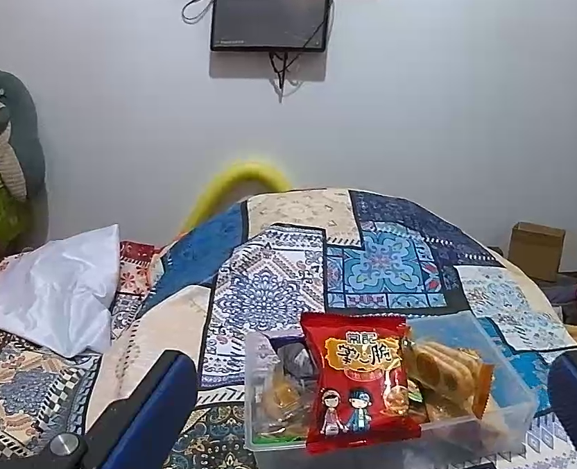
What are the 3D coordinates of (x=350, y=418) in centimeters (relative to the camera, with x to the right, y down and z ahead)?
(4.2, 13.8, 29.7)

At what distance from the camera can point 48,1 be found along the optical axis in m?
1.306

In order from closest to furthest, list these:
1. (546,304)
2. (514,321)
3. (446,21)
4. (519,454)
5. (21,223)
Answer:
(519,454) < (514,321) < (546,304) < (446,21) < (21,223)

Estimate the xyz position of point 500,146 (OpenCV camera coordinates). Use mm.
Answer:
(818, -353, 1495)

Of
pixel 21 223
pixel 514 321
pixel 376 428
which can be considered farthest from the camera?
pixel 21 223

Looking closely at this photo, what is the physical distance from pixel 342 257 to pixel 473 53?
1.132 metres

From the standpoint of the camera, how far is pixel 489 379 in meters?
0.295

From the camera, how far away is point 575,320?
126.3cm

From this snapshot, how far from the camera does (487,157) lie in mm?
1515

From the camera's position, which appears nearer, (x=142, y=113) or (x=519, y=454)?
(x=519, y=454)

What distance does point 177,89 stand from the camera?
4.757ft

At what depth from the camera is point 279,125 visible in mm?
1496

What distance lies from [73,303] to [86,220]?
34.96 inches

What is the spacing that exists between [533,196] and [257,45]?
4.121 feet

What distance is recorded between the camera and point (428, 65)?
139.1 centimetres

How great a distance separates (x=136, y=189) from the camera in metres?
1.588

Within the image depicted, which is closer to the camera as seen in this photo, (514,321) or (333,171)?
(514,321)

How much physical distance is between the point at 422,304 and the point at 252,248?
0.281 metres

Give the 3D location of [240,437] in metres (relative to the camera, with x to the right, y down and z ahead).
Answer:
(-0.054, 0.198, 0.386)

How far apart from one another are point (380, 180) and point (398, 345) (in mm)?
1287

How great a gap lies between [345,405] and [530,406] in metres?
0.166

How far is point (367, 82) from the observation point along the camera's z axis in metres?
1.428

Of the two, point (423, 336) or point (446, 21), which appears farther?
point (446, 21)
